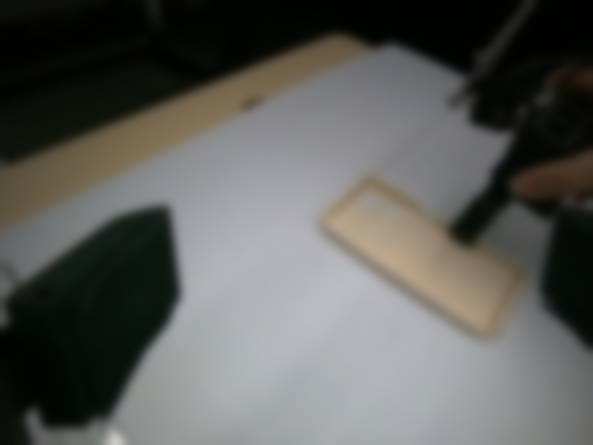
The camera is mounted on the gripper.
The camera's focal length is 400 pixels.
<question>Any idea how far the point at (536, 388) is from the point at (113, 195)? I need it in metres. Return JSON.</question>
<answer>{"estimate_m": 0.367}</answer>
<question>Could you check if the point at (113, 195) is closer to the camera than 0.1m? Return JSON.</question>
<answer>{"estimate": false}</answer>
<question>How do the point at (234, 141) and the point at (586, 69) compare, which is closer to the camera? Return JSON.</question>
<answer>{"estimate": "point at (586, 69)"}</answer>
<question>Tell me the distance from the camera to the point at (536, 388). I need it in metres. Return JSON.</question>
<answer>{"estimate_m": 0.263}</answer>
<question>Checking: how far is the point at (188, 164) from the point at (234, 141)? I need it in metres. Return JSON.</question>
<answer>{"estimate_m": 0.054}</answer>
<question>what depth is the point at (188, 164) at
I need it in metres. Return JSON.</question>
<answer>{"estimate_m": 0.395}</answer>
